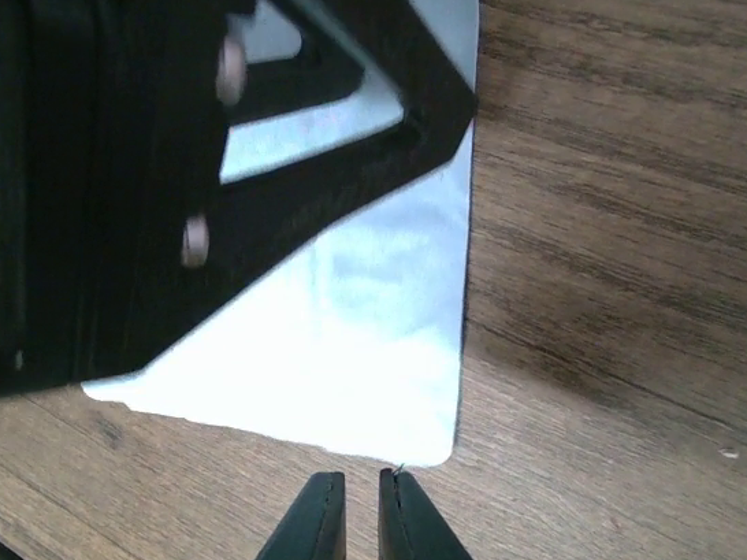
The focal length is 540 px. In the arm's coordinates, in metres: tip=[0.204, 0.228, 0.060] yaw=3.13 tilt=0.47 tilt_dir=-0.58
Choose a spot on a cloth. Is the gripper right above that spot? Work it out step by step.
Cloth: pixel (355, 338)
Spot straight below the gripper: (434, 409)
Offset right in the picture ≈ -0.022 m
Offset up in the picture ≈ 0.017 m
Picture right, in the arm's axes = (cos(yaw), sin(yaw)) = (cos(3.13), sin(3.13)) = (-1.000, 0.012)
Picture up, in the arm's axes = (-sin(yaw), cos(yaw)) = (-0.012, -1.000)
Move = offset right × picture right + offset up × picture up = -0.022 × (-1.000, 0.012) + 0.017 × (-0.012, -1.000) = (0.022, -0.017) m
Target = tip + move = (0.204, 0.228) + (0.022, -0.017) = (0.226, 0.211) m
Length of the move = √(0.022² + (-0.017)²) = 0.028 m
Lined up (within 0.02 m)? 0.028 ≥ 0.02, so no
